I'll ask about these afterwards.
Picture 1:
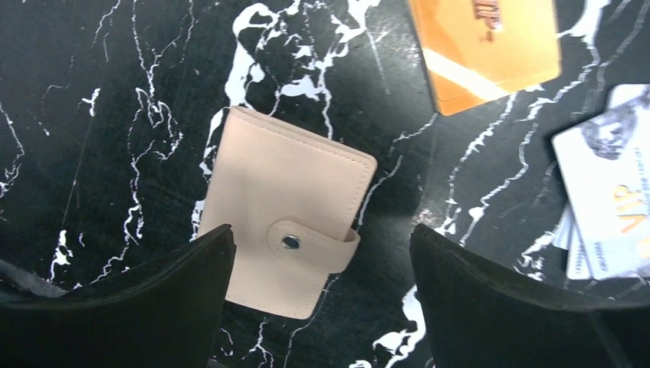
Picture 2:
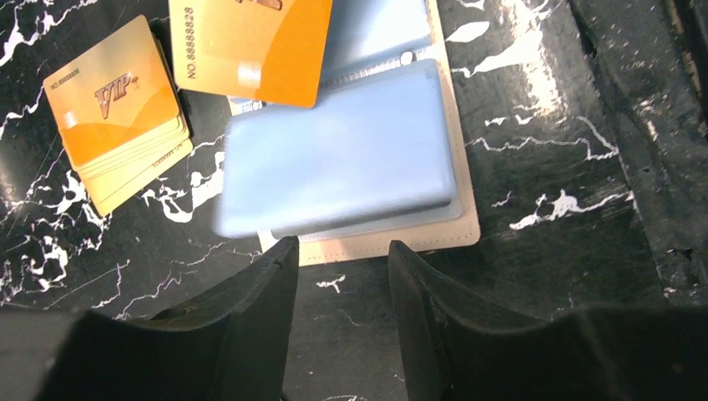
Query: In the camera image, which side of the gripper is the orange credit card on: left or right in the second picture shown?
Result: Left.
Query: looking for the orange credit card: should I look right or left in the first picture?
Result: Right.
